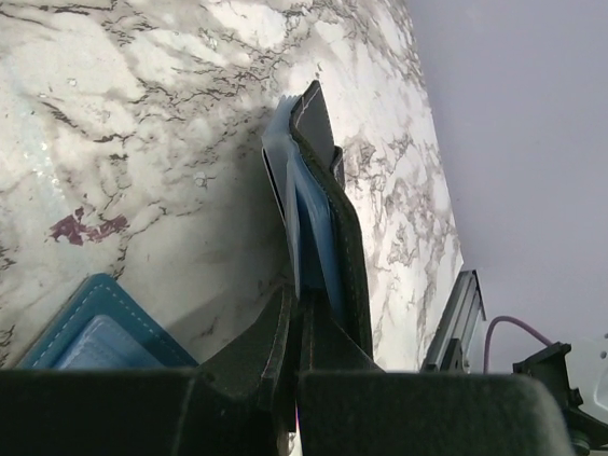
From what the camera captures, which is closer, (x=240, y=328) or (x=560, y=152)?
(x=240, y=328)

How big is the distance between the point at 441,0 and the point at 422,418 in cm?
69.6

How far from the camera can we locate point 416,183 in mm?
487

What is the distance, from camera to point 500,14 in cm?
58.0

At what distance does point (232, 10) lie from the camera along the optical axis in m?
0.22

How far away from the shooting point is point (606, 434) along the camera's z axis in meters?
0.33

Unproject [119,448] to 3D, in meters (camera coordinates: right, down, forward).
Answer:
(-0.013, 0.016, 0.030)

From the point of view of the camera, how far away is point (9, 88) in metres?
0.12

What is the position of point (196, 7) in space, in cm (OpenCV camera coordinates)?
(-4.8, -10.0, 19.5)

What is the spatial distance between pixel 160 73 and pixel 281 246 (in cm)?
9.9

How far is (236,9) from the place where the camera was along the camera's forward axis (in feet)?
0.73

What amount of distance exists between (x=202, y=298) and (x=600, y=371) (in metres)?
0.33

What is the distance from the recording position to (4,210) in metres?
0.11

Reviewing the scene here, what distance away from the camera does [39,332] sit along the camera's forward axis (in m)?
0.11

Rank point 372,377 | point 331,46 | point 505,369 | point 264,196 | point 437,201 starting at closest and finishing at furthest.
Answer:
1. point 372,377
2. point 264,196
3. point 331,46
4. point 437,201
5. point 505,369

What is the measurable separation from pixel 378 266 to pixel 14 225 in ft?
0.87

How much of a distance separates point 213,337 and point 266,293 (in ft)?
0.14

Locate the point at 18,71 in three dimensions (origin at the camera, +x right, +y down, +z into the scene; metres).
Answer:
(-0.080, -0.044, 0.122)

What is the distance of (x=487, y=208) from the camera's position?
65.0 centimetres

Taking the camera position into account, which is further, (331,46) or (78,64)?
(331,46)

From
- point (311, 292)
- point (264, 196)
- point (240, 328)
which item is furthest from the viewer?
point (264, 196)

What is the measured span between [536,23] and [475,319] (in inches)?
16.99

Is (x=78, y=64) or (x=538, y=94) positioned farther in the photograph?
(x=538, y=94)
